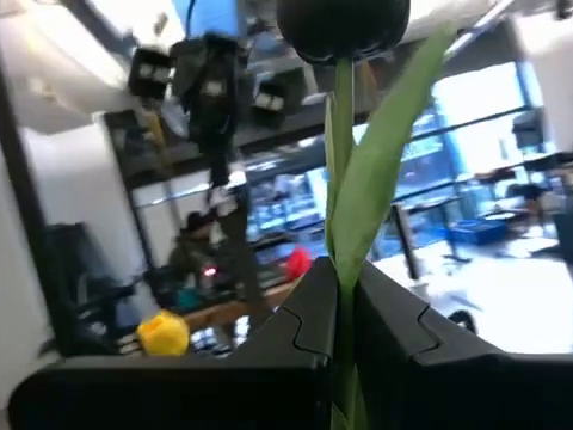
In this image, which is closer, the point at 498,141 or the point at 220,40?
the point at 220,40

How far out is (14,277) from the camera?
10.348 feet

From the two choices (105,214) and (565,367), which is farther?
(105,214)

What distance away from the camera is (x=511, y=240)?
395.3 centimetres

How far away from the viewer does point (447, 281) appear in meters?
3.61

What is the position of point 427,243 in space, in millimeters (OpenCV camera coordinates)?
(1514, 299, 4066)

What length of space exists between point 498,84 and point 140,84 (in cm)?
415.4

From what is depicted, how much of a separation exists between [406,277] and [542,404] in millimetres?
4033

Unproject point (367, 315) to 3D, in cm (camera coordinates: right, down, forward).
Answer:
(1.7, 2.1, 7.9)

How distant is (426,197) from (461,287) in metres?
1.07

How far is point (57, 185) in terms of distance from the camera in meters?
3.12

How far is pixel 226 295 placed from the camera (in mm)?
1818

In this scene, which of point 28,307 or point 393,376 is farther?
point 28,307

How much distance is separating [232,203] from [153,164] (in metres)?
2.66

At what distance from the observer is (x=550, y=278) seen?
290.5cm

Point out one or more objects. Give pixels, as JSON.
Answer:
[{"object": "long leaf", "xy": [392, 133]}]

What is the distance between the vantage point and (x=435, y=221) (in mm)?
4029

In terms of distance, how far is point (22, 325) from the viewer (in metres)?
3.15
